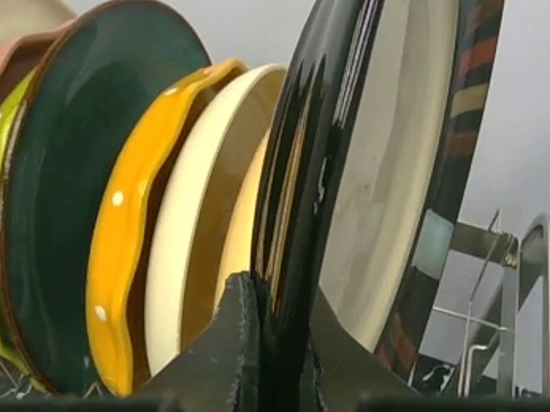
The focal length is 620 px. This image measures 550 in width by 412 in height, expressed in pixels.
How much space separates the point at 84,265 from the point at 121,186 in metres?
0.054

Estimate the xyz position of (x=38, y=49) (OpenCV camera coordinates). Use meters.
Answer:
(-0.113, -0.075, 0.299)

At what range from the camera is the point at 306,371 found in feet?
0.313

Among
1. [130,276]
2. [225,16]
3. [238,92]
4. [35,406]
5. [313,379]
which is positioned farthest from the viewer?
[225,16]

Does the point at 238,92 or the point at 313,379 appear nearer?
the point at 313,379

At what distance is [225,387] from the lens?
0.269ft

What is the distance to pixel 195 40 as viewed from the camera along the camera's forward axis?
0.364 meters

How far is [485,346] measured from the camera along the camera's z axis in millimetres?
418

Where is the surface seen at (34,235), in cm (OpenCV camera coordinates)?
(-10.2, 1.2, 26.5)

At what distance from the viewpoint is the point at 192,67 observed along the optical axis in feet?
1.204

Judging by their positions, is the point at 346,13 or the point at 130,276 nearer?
the point at 346,13

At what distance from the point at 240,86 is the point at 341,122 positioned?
7.18 inches

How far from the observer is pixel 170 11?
334 millimetres

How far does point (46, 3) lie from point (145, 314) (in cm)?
20.3

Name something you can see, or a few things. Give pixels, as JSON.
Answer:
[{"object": "black-rimmed plate", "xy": [404, 140]}]

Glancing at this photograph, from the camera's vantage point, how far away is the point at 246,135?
0.266 m

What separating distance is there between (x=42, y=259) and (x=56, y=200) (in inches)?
1.08

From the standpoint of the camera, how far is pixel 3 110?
0.267 metres
